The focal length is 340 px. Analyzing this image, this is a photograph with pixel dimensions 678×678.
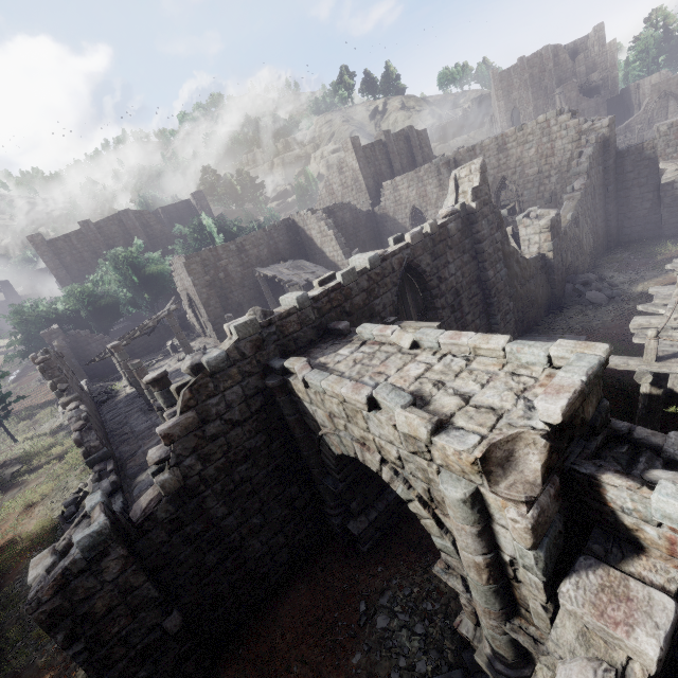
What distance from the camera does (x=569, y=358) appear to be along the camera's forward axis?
4082 millimetres

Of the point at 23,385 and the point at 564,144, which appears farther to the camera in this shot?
the point at 23,385

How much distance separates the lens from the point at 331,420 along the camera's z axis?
20.3 feet

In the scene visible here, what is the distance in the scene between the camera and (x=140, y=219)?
41438mm

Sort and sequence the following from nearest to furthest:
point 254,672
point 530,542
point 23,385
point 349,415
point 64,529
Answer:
point 530,542, point 349,415, point 254,672, point 64,529, point 23,385

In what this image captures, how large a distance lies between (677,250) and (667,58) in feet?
328

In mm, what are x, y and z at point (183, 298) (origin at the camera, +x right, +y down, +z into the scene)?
(-13470, -3540, 29422)

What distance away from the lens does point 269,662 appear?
6.71 meters

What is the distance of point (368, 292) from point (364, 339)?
224cm

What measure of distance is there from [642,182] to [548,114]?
276 inches

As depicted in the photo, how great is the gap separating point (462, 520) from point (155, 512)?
551 centimetres

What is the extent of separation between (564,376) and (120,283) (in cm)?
3772

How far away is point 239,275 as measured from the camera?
2720cm

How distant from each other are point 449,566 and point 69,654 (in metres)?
6.14

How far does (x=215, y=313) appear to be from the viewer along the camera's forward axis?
84.9ft

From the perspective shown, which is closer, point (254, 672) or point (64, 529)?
point (254, 672)

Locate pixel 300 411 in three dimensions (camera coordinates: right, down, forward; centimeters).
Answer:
(-84, 159, 741)

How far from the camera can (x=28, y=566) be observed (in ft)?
37.0

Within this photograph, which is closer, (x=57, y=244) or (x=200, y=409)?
(x=200, y=409)

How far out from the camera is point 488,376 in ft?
15.1

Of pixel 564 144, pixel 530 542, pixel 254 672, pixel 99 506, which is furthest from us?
pixel 564 144

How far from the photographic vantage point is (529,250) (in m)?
16.4

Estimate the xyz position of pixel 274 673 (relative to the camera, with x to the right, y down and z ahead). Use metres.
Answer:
(-1.23, 6.42, 6.51)
